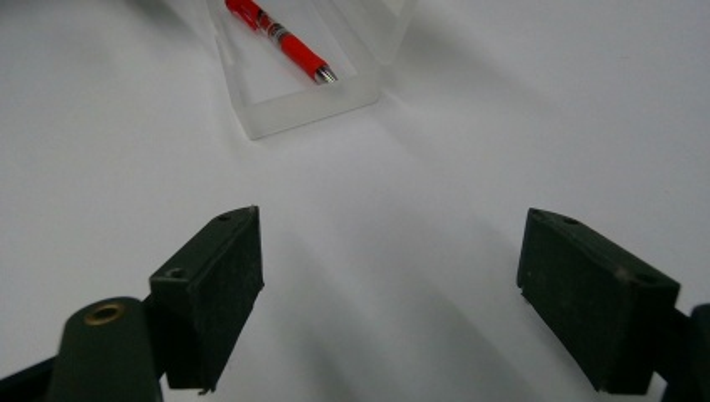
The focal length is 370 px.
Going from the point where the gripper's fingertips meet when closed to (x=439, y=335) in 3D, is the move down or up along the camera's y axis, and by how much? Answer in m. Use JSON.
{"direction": "down", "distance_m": 0.036}

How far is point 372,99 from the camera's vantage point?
0.601 ft

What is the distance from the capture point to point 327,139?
0.565 feet

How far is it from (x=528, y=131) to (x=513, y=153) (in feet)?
0.053

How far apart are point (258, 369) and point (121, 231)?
0.086 metres

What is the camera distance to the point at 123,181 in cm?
16.8

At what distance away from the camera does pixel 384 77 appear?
19.7 cm

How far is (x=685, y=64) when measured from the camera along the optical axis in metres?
0.183

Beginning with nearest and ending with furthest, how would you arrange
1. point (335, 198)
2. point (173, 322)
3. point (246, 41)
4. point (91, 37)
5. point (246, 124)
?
point (173, 322) < point (335, 198) < point (246, 124) < point (246, 41) < point (91, 37)

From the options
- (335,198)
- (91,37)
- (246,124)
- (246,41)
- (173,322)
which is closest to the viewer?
(173,322)

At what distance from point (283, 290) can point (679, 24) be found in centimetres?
25.5

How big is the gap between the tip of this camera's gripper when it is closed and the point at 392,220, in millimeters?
31

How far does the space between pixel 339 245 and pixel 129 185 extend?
0.104 m

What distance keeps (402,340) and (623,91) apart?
0.532 feet

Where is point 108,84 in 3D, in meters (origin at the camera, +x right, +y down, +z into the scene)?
(-0.148, -0.070, 0.217)

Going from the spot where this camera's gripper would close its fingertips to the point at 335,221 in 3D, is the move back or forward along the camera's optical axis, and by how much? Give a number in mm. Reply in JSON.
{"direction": "forward", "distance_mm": 32}

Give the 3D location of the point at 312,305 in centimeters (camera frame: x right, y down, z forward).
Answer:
(-1.4, 3.6, 12.5)

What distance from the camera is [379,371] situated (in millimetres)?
111

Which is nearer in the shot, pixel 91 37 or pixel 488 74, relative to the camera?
pixel 488 74

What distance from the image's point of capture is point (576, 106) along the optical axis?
0.171m

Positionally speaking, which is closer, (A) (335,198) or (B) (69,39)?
(A) (335,198)

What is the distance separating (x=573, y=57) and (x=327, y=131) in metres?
0.138

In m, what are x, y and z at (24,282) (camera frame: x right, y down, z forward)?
(-0.129, 0.032, 0.141)

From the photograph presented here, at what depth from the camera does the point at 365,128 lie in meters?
0.174

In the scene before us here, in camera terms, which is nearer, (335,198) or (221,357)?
(221,357)

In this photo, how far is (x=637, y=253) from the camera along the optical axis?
4.95 inches

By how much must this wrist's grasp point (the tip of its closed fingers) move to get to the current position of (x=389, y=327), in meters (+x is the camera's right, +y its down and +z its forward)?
(0.003, 0.035, 0.006)
